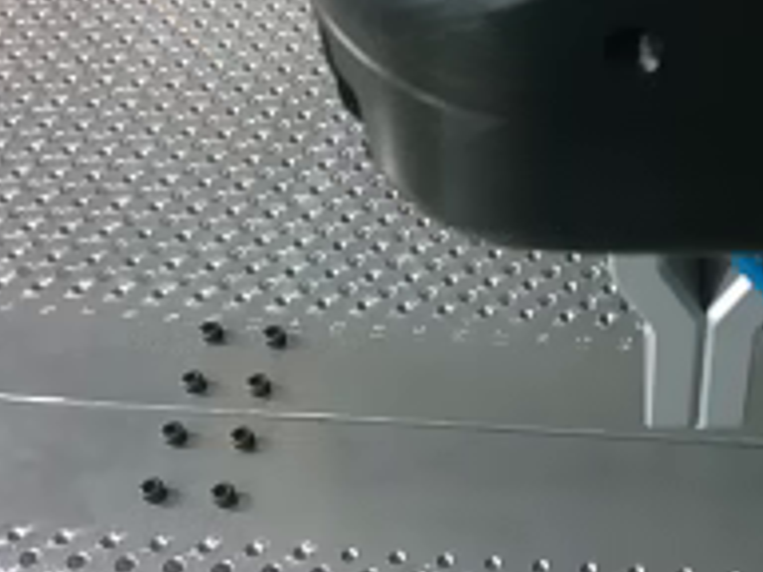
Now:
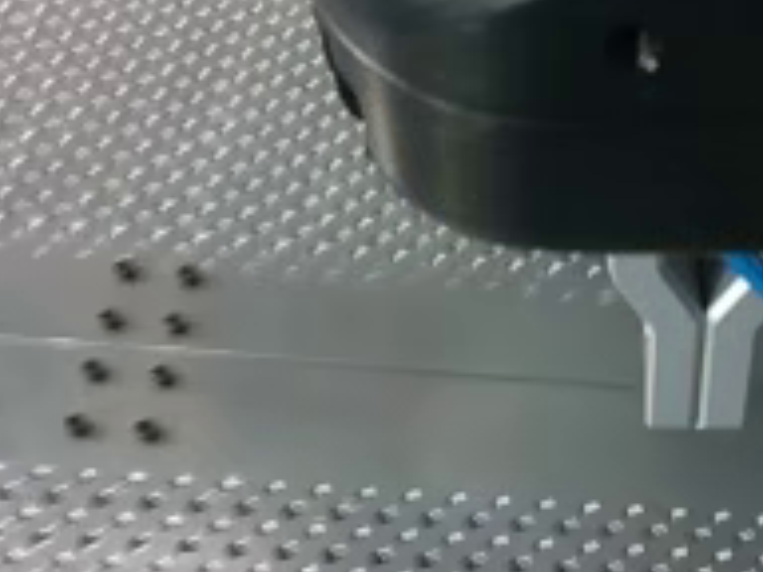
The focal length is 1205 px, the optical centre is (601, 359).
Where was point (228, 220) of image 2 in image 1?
[316, 281]
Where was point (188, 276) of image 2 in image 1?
[273, 337]
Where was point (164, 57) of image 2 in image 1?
[263, 121]
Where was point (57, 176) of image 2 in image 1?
[151, 240]
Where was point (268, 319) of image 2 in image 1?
[350, 379]
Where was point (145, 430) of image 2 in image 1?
[222, 495]
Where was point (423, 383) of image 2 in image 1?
[507, 443]
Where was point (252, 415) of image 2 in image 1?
[329, 478]
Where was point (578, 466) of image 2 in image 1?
[670, 530]
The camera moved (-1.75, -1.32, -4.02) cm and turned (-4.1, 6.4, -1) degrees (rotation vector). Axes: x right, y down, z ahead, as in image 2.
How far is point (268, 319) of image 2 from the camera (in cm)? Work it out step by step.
In image 1: (350, 379)
Lens distortion: small
With the camera's turn undone = (350, 379) rotated by (4.1, -6.4, 1) degrees = (205, 286)
Shift in x = 205 - 268 = -63 px
Pixels from centre = 205 - 601 = -396 px
Depth = (focal length * move right - pixels from centre * move ahead) / shift = (1205 * (-1.75) - (-396) * (-4.02)) / (-63) = (-2108.75 - 1591.92) / (-63) = -3700.67 / (-63) = 58.7 cm
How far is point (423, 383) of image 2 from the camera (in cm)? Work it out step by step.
In image 1: (507, 443)
Lens distortion: small
With the camera's turn undone = (507, 443) rotated by (4.1, -6.4, 1) degrees = (369, 354)
Shift in x = 369 - 423 = -54 px
Pixels from centre = 369 - 601 = -232 px
Depth = (focal length * move right - pixels from centre * move ahead) / shift = (1205 * (-1.75) - (-232) * (-4.02)) / (-54) = (-2108.75 - 932.64) / (-54) = -3041.39 / (-54) = 56.3 cm
